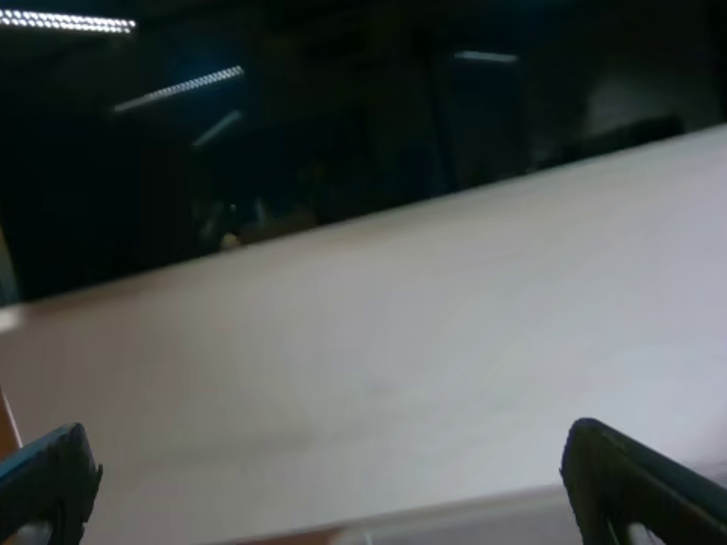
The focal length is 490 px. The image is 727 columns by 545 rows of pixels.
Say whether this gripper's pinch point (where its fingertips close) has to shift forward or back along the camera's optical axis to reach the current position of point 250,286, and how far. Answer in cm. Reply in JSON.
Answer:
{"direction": "forward", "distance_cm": 55.0}

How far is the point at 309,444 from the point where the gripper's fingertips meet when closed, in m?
0.593

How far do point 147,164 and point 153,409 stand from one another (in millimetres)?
343

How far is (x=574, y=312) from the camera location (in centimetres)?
62.3

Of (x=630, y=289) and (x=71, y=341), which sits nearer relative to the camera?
(x=630, y=289)

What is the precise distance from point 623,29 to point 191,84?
56.6 centimetres

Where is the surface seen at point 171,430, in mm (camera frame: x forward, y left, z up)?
(662, 265, -219)

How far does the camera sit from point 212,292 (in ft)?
2.129

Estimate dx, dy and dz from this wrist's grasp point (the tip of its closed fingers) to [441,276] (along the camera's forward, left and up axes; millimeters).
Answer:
(535, -104, 29)

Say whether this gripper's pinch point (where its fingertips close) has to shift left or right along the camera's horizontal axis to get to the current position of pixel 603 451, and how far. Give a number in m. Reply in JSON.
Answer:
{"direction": "right", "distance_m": 0.047}

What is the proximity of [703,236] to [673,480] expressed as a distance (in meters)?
0.652

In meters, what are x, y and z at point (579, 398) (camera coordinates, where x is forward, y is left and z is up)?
(0.629, -0.269, -0.158)

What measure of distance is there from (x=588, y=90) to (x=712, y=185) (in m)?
0.186

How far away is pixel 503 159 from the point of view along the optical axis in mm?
656

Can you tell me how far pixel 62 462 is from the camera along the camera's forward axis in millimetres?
82

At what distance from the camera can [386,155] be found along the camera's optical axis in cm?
66.2

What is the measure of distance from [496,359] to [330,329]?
0.699 ft

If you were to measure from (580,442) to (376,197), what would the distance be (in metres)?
0.589

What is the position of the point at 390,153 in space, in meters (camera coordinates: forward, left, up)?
(0.661, -0.034, 0.159)

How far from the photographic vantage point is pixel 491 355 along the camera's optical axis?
0.632 m

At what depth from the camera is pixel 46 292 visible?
2.273 feet

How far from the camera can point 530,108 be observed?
650 mm

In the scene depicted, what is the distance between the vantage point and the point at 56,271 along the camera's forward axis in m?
0.690
